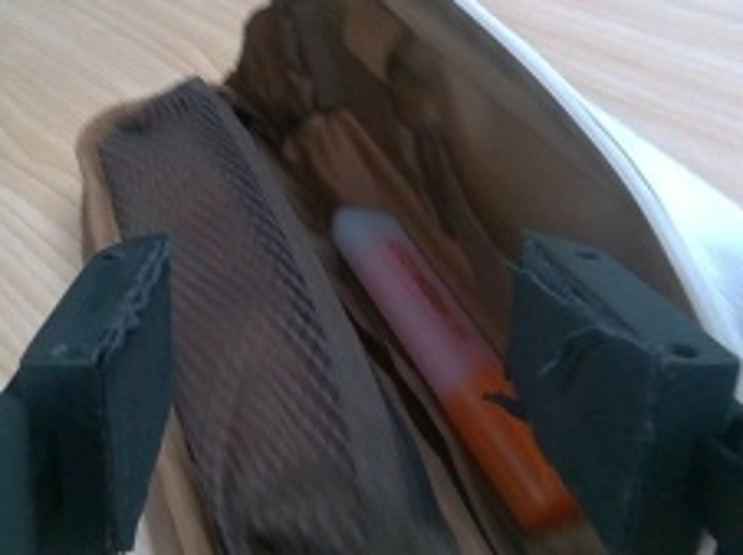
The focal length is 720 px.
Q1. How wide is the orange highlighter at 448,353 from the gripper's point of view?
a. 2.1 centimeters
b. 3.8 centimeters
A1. a.

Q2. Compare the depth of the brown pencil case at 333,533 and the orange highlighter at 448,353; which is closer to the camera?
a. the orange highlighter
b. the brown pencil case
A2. b.

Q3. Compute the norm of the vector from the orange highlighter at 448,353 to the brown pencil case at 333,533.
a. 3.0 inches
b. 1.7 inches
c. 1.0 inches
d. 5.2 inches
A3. a.

